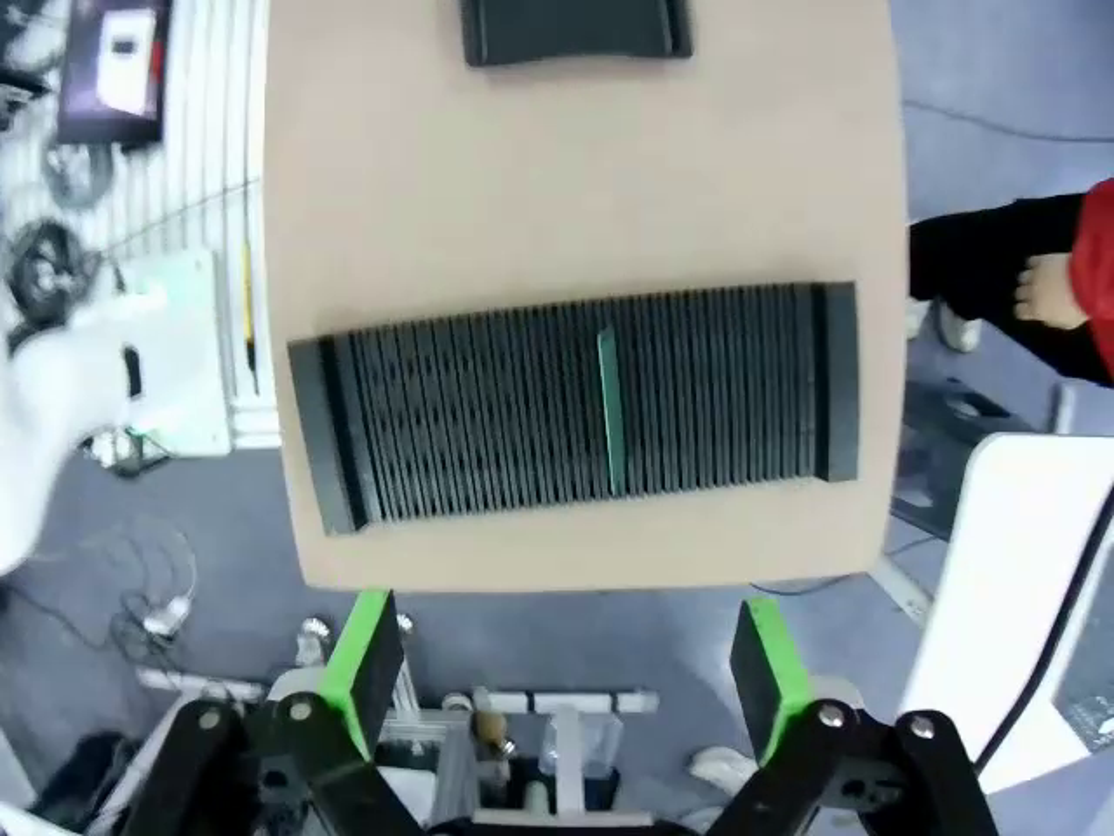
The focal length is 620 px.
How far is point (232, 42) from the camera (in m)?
0.570
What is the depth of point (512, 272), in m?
0.518
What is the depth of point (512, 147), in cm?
49.1
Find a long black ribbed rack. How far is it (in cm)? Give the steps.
Position in the image: (636, 396)
Edges: (570, 304), (590, 500)
Size in the image = sqrt((590 - 570)**2 + (500 - 304)**2) = 197 px
True size ~ 17.2 cm
Distance = focal length * true size / size in the image = 620 * 17.2 / 197 = 54.1 cm
